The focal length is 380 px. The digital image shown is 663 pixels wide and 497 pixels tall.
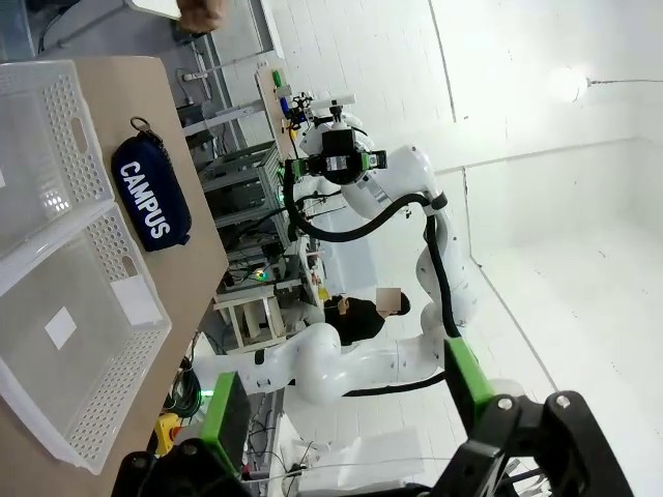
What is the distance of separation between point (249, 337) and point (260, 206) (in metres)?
1.245

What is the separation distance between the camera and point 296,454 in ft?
3.904

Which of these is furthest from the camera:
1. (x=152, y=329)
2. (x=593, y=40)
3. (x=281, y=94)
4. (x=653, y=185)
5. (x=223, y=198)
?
(x=653, y=185)

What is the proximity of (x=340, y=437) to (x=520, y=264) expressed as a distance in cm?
302.2

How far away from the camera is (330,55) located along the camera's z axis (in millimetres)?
3527

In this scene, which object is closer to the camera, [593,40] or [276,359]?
[276,359]

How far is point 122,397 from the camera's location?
398mm

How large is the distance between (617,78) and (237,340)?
5.168 meters

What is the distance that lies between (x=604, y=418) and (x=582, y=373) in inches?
21.28

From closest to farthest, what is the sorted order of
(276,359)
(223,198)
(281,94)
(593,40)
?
(276,359) < (281,94) < (223,198) < (593,40)

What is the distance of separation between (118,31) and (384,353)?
250.1 centimetres

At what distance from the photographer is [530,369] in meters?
2.970

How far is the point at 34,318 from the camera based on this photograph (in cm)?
34.1

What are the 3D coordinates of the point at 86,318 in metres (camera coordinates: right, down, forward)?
(-0.339, 0.088, 0.437)

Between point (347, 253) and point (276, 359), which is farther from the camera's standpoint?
point (347, 253)

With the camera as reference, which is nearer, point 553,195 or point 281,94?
point 281,94

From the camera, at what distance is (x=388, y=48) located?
11.377ft

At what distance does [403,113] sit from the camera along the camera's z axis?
3.816 metres

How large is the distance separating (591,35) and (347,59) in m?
2.953

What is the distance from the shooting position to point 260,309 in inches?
133.65

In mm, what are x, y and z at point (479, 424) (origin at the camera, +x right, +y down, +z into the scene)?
(39, 45, 87)

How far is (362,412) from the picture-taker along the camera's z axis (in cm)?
303.8

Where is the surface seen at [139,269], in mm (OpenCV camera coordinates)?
(-280, 22, 498)
